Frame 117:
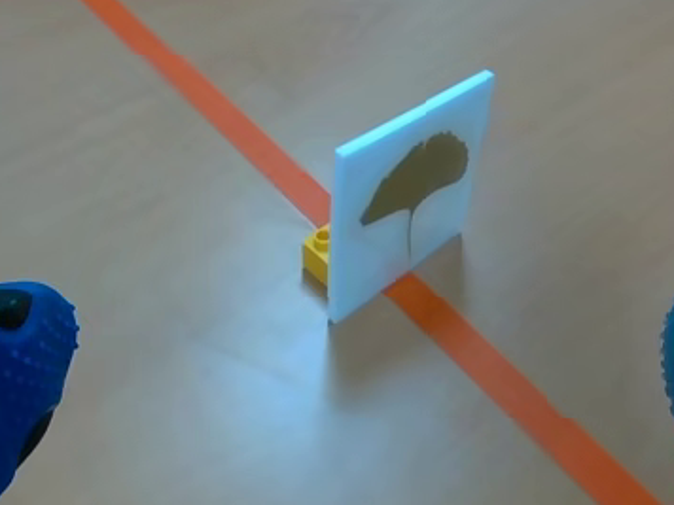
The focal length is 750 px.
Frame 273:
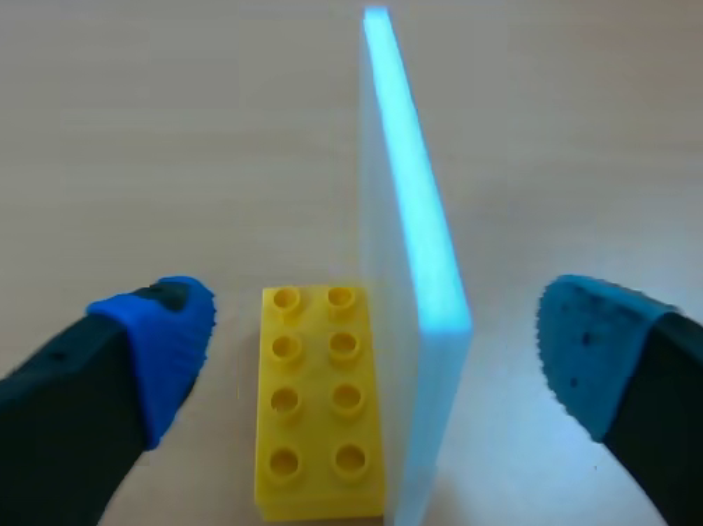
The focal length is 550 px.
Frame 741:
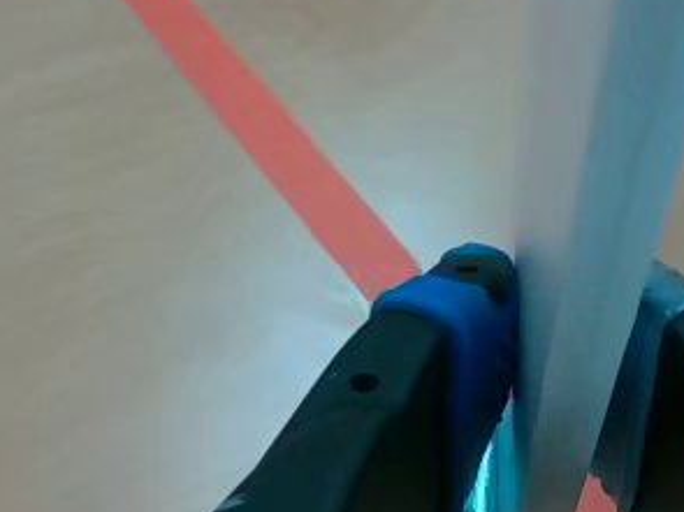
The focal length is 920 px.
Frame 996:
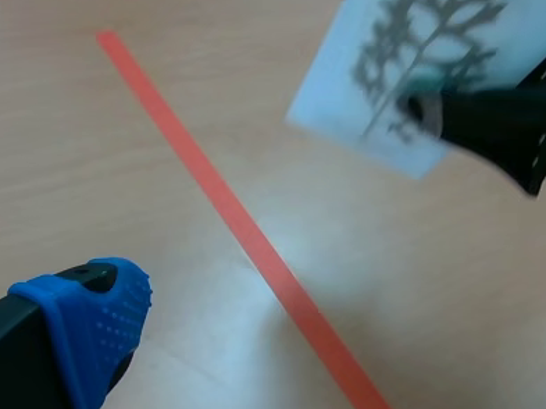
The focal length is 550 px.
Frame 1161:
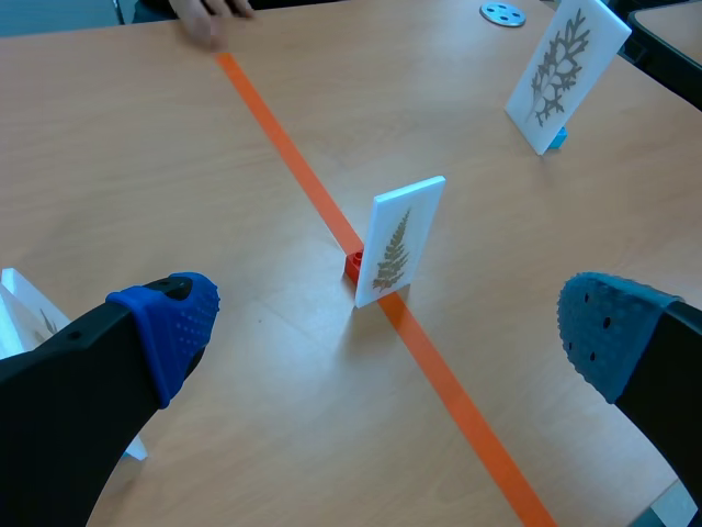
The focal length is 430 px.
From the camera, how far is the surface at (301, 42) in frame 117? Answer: The surface at (301, 42) in frame 117 sits about 46.6cm away.
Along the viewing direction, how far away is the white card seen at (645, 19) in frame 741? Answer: Roughly 5.8cm from the viewpoint.
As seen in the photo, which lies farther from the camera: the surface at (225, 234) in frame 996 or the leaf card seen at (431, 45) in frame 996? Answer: I think the surface at (225, 234) in frame 996.
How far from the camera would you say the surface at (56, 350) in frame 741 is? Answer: The depth is 24.3cm.
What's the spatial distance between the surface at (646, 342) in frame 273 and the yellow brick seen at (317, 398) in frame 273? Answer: About 7.9cm.
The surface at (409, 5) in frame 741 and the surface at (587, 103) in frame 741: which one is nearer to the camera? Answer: The surface at (587, 103) in frame 741 is closer to the camera.
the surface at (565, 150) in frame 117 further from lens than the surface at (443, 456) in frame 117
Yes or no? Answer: Yes
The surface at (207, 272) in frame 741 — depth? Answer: About 25.9cm.
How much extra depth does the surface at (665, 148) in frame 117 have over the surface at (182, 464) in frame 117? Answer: Around 11.2cm, I think.
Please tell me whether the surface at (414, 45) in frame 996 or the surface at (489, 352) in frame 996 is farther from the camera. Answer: I'd go with the surface at (489, 352) in frame 996.
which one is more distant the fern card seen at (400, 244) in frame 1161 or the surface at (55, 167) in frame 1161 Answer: That would be the surface at (55, 167) in frame 1161.
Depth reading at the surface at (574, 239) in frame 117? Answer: It's 37.8cm away.
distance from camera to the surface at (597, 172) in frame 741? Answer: About 6.8cm from the camera.
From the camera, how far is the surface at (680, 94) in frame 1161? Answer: 68.8cm, roughly.
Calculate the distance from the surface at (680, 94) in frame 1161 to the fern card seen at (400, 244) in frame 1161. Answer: It comes to 68.0cm.
